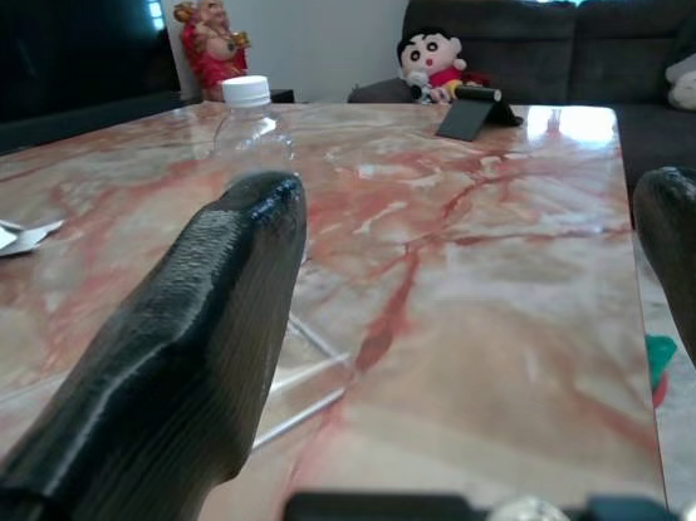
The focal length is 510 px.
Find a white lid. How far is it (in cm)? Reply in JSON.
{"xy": [246, 91], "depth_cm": 31.9}
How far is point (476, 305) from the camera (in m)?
0.311
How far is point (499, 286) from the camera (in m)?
0.331
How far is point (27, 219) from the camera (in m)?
0.503
